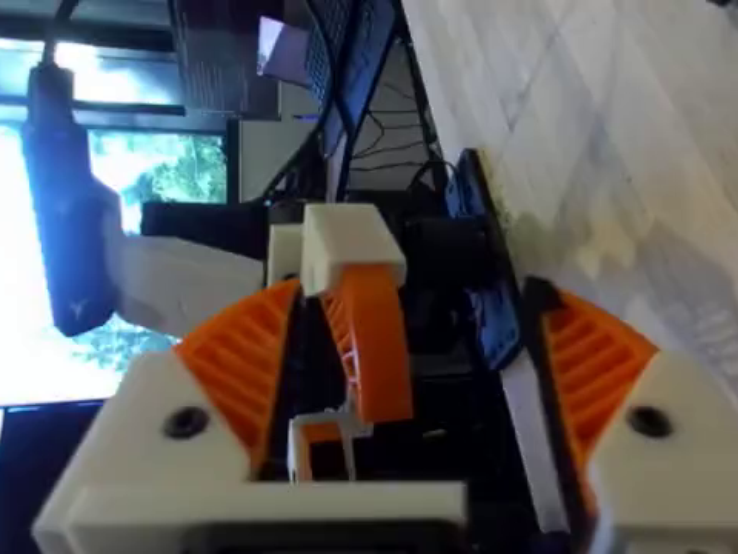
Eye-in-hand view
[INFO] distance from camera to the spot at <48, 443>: 1689 mm
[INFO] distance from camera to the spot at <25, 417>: 1724 mm
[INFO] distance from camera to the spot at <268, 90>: 2076 mm
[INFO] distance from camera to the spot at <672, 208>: 271 mm
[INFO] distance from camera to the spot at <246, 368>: 164 mm
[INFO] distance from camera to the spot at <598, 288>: 334 mm
